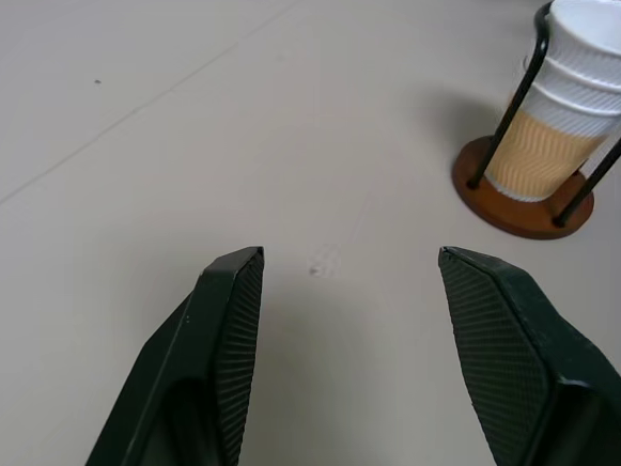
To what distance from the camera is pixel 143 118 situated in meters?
0.351

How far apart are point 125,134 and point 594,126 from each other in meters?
0.334

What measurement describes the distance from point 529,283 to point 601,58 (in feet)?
0.716

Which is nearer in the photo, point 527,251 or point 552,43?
point 552,43

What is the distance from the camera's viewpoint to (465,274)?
8.7cm

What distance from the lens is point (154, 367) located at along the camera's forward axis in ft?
0.206

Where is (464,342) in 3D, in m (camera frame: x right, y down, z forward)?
(0.032, 0.023, 0.089)

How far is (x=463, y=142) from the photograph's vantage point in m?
0.359

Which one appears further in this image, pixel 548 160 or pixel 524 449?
pixel 548 160

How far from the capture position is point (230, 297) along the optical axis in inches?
2.82

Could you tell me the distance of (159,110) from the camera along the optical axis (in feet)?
1.174

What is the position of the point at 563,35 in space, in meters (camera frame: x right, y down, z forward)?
(0.141, -0.110, 0.232)

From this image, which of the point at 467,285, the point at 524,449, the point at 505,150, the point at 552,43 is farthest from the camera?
the point at 505,150

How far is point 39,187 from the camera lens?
0.303m

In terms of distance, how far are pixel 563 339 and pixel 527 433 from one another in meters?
0.015

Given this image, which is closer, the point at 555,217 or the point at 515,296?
the point at 515,296

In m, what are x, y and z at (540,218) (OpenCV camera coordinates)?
(0.168, -0.011, 0.307)

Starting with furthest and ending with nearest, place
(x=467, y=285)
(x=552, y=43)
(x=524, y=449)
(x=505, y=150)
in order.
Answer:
(x=505, y=150) > (x=552, y=43) > (x=467, y=285) > (x=524, y=449)

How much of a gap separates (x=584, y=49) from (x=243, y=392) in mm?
256

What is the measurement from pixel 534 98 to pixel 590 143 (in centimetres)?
4.7

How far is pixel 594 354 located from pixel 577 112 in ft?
0.779

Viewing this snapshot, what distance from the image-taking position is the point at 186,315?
0.068 metres

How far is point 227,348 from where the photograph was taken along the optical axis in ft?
0.218
